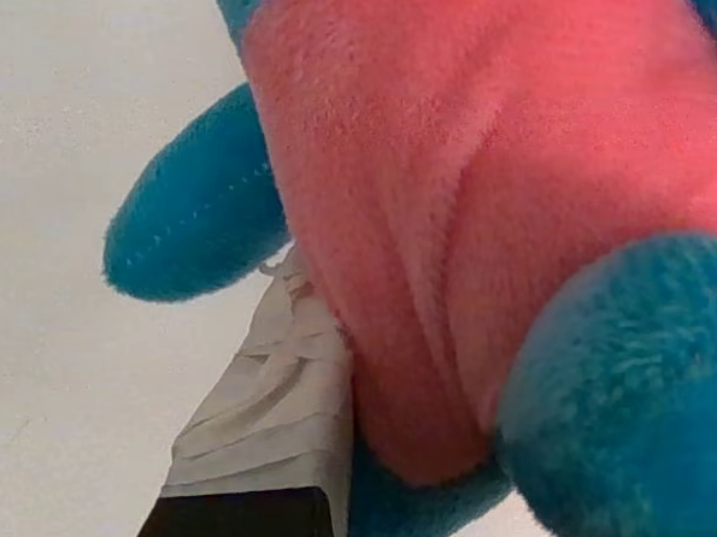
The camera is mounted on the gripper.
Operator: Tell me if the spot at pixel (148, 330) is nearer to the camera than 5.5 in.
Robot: No.
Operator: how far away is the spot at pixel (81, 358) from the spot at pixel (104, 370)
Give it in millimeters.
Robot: ~10 mm.
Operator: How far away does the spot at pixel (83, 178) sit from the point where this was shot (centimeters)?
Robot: ~33.1 cm.
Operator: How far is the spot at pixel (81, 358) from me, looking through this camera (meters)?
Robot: ~0.299 m.
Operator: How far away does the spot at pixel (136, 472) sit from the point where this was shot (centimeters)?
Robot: ~28.3 cm.
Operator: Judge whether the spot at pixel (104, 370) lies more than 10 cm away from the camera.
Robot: Yes.
